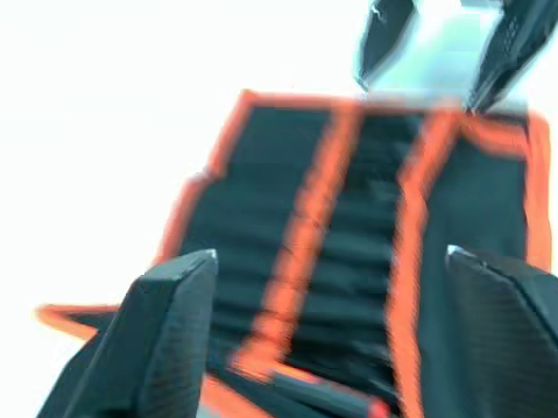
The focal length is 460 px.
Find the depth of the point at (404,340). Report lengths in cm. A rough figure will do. 16 centimetres.
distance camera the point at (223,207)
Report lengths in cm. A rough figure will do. 22 centimetres.
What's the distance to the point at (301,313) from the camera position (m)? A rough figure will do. 0.17 metres.
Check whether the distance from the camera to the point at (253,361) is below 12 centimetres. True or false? False.
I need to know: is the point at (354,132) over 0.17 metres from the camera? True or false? True.
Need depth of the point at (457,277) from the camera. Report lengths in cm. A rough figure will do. 9 centimetres.
